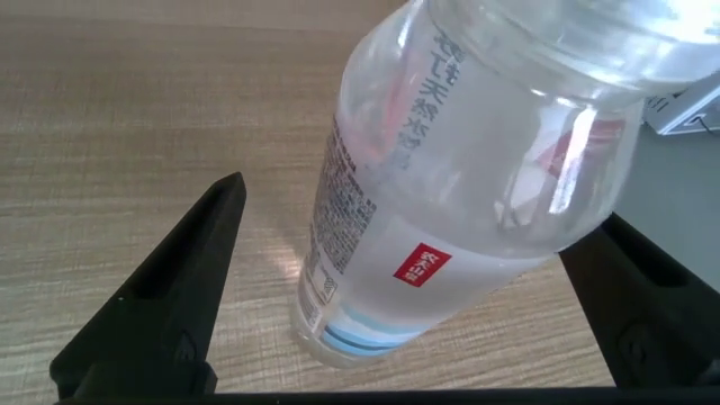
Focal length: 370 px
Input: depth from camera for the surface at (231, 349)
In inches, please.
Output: 6.4 in
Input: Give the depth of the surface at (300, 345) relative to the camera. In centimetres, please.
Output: 16.8 cm
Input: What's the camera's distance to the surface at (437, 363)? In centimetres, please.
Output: 17.8 cm
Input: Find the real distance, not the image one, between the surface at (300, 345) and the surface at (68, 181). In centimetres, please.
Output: 14.7 cm
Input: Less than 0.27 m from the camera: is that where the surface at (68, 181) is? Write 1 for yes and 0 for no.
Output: 1
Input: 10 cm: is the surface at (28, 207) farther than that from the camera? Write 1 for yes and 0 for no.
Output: 1
